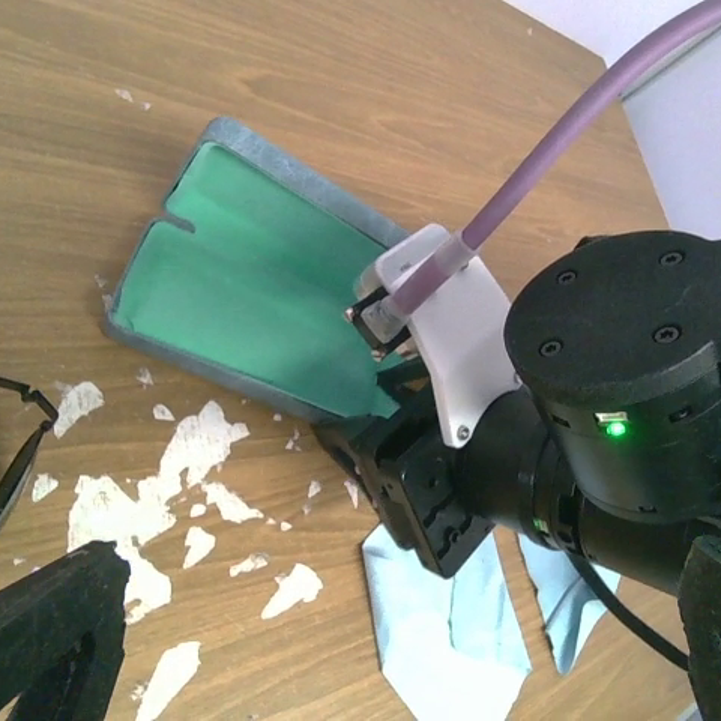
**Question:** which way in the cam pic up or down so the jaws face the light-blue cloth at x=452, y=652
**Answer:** Needs to go down.

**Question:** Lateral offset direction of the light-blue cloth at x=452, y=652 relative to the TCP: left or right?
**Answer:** right

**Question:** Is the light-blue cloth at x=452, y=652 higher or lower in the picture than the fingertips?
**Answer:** The light-blue cloth at x=452, y=652 is lower in the picture.

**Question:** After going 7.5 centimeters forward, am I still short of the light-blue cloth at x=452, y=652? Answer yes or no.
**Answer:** yes

